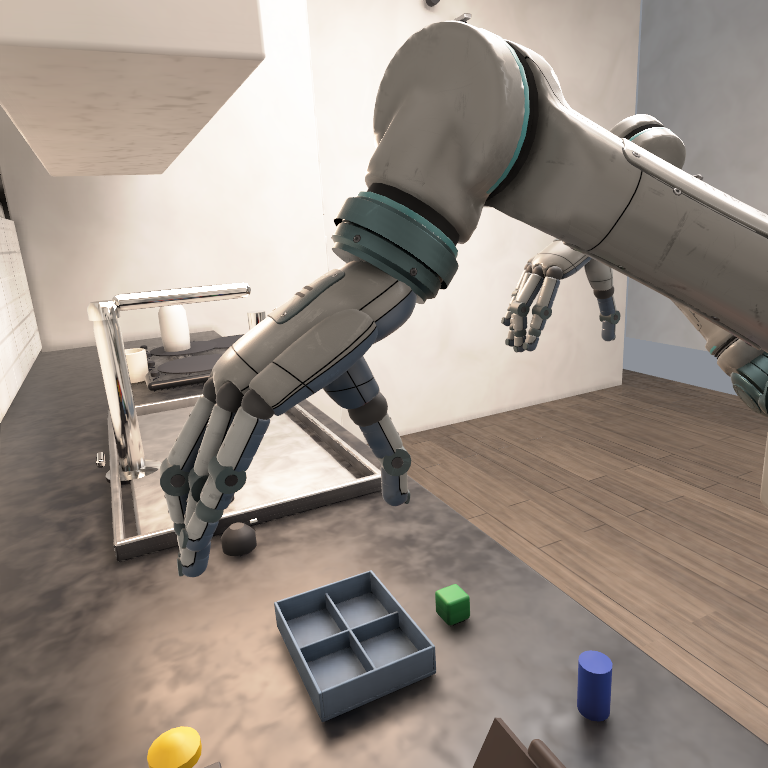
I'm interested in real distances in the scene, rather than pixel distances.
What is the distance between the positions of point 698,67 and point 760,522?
14.869 ft

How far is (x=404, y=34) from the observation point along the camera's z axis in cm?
330.3

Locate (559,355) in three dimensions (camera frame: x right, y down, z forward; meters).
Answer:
(1.325, -0.215, 4.337)

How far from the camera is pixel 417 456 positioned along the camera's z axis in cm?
351.2

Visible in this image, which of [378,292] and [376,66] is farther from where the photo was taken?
[376,66]

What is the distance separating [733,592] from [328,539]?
193.8cm

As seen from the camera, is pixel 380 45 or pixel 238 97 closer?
pixel 238 97

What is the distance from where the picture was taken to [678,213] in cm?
25.5

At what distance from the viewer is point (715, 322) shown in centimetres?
28.0

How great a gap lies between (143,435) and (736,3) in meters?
5.968

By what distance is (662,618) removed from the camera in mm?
1989

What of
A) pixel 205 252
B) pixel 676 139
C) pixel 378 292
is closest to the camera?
pixel 378 292

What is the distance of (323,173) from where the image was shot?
10.730 ft

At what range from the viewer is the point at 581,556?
2.379 metres

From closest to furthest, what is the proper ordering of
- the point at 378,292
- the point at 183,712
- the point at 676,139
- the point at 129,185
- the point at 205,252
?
the point at 378,292 → the point at 183,712 → the point at 676,139 → the point at 129,185 → the point at 205,252

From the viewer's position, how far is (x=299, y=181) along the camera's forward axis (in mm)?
2768

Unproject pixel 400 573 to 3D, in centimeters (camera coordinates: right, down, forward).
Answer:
(2.1, 24.1, 73.2)

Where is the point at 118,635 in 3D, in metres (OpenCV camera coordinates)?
(-0.301, 0.285, 0.650)

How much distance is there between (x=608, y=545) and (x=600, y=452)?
1.045 m

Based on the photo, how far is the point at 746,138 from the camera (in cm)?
493.0

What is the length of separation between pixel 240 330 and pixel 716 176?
15.515 feet

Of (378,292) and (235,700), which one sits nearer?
(378,292)

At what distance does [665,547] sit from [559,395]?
83.17 inches
